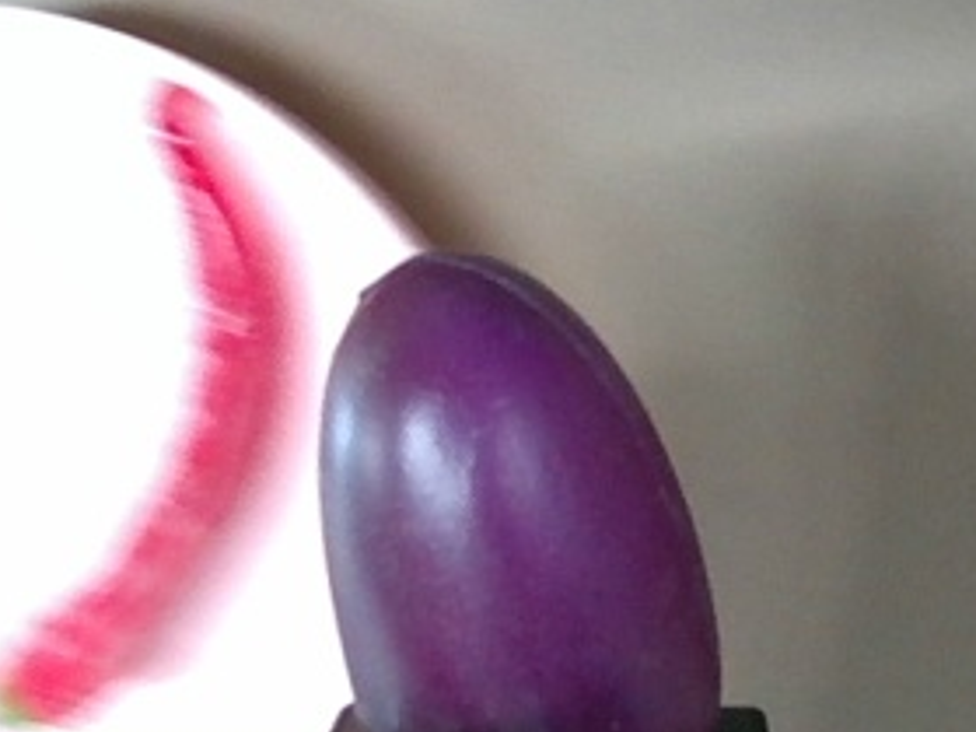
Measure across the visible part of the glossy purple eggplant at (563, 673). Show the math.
True size ≈ 3.8 cm
Opposite edges: (353, 697), (715, 656)
Size in the image = √((715 - 353)² + (697 - 656)²) = 364 px
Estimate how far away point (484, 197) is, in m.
0.258
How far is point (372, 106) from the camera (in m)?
0.259
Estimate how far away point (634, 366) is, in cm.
26.2
